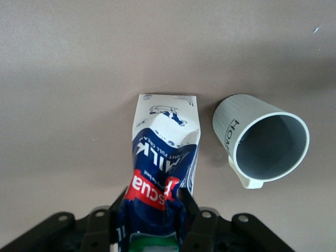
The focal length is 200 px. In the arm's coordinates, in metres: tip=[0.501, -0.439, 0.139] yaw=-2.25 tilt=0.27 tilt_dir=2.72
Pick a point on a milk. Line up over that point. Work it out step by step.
Milk: pixel (163, 157)
Going straight down, the gripper lands at: (155, 137)
Gap right in the picture: about 0.006 m
Gap up in the picture: about 0.040 m (measured parallel to the ground, though from here the point appears below the landing spot)
Picture right, in the arm's axes = (cos(yaw), sin(yaw)) = (cos(-2.25), sin(-2.25)) = (-0.628, -0.778)
Picture up, in the arm's axes = (-sin(yaw), cos(yaw)) = (0.778, -0.628)
Move = gap right * picture right + gap up * picture up = 0.006 * (-0.628, -0.778) + 0.040 * (0.778, -0.628) = (0.027, -0.030) m
New position = tip + move = (0.501, -0.439) + (0.027, -0.030) = (0.528, -0.469) m
Length of the move = sqrt(0.027^2 + (-0.030)^2) = 0.040 m
Lined up already (within 0.02 m)? 0.040 >= 0.02, so no
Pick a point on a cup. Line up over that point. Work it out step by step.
Cup: pixel (260, 141)
Going straight down, the gripper lands at: (155, 137)
Gap right in the picture: about 0.142 m
Gap up in the picture: about 0.003 m
Picture right, in the arm's axes = (cos(yaw), sin(yaw)) = (cos(-2.25), sin(-2.25)) = (-0.628, -0.778)
Picture up, in the arm's axes = (-sin(yaw), cos(yaw)) = (0.778, -0.628)
Move = gap right * picture right + gap up * picture up = 0.142 * (-0.628, -0.778) + 0.003 * (0.778, -0.628) = (-0.087, -0.112) m
New position = tip + move = (0.501, -0.439) + (-0.087, -0.112) = (0.414, -0.551) m
Length of the move = sqrt((-0.087)^2 + (-0.112)^2) = 0.142 m
Lined up already (within 0.02 m)? 0.142 >= 0.02, so no
